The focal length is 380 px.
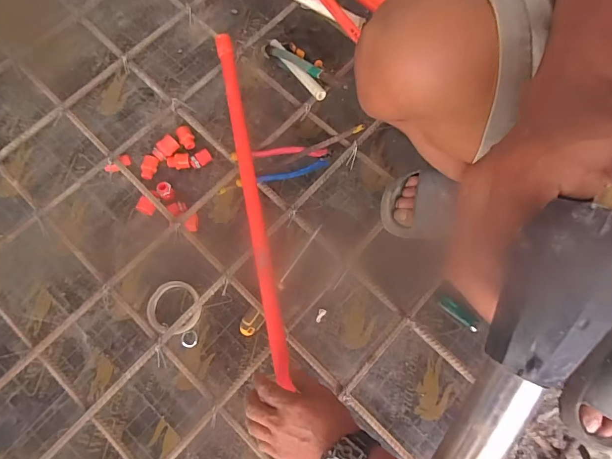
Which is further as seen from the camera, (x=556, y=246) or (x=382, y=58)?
(x=382, y=58)

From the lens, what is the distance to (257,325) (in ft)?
2.142

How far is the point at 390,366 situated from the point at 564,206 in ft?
1.936

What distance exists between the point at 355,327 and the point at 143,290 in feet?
1.307

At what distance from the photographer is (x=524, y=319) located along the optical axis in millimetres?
142

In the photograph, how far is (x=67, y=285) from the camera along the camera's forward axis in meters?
0.667

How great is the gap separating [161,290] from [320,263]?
0.287 metres

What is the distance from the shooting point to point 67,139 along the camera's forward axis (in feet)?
2.419

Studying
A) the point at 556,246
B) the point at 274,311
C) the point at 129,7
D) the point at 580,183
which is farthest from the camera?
the point at 129,7

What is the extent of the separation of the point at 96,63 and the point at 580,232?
910mm

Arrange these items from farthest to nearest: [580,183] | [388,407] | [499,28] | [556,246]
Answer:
1. [388,407]
2. [499,28]
3. [580,183]
4. [556,246]

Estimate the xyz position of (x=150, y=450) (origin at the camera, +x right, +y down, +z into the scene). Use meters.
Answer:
(-0.252, 0.357, 0.609)

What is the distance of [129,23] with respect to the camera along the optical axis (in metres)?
0.817

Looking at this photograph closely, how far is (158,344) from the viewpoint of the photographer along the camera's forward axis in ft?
1.923

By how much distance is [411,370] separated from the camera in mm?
676

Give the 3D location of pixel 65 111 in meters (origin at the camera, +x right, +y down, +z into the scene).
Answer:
(-0.447, -0.219, 0.688)

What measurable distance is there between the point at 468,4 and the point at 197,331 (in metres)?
0.601

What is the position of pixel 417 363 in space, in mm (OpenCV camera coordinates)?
(193, 234, 681)

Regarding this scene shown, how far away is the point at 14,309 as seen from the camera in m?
0.648

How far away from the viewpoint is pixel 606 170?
0.182 m

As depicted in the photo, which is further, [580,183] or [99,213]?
[99,213]

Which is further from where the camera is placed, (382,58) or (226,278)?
(226,278)

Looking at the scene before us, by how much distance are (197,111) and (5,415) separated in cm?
64.9
